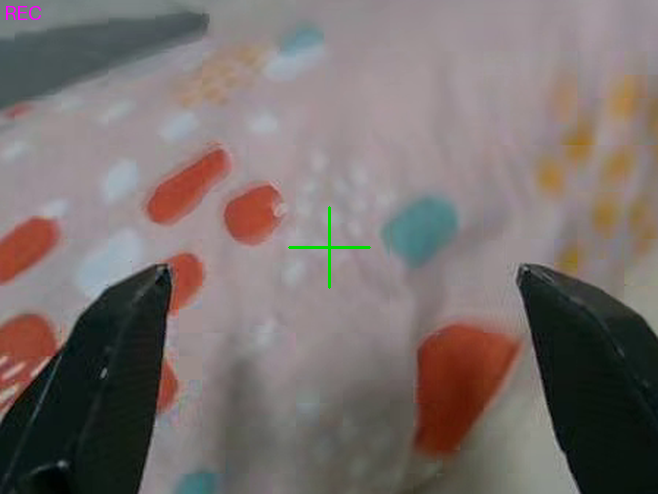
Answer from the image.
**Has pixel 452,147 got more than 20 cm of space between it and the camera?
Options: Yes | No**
Yes

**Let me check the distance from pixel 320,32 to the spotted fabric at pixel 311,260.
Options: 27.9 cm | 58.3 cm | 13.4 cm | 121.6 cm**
13.4 cm

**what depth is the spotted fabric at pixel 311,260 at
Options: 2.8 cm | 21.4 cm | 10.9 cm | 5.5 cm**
21.4 cm

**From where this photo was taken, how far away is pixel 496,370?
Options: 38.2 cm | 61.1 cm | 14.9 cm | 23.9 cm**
23.9 cm

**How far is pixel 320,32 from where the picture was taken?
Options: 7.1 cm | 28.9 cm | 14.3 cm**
28.9 cm

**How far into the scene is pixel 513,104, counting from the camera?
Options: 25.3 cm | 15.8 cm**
25.3 cm

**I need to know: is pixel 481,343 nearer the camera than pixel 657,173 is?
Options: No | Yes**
Yes

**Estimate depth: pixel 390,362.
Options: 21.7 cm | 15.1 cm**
21.7 cm

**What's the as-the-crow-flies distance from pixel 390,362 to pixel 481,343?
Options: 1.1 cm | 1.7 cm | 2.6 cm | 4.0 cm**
4.0 cm

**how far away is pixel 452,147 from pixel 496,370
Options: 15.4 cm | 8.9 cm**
8.9 cm

